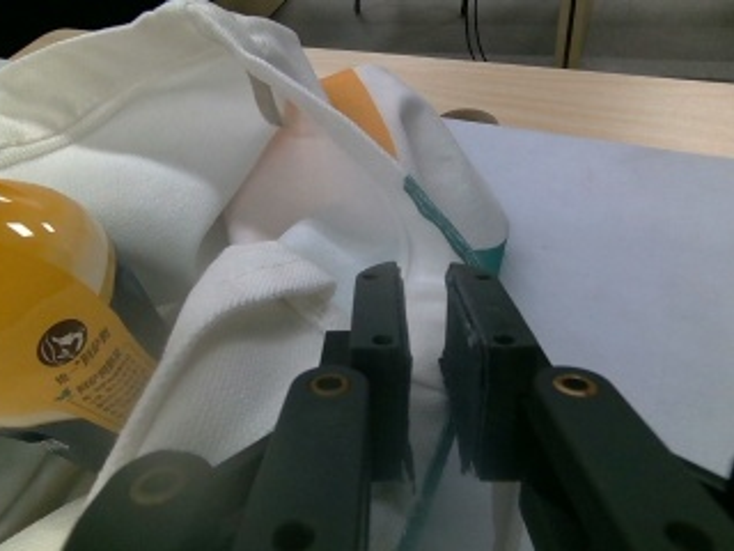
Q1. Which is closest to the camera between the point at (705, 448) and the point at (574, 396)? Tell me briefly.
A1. Should be the point at (574, 396).

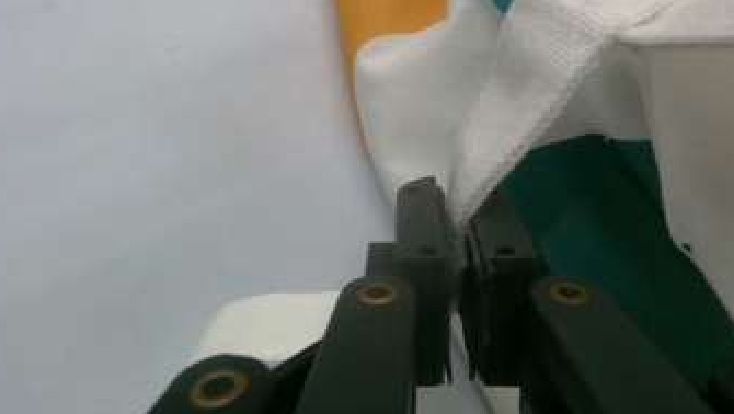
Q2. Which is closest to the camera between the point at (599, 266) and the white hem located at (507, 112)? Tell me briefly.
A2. Should be the white hem located at (507, 112).

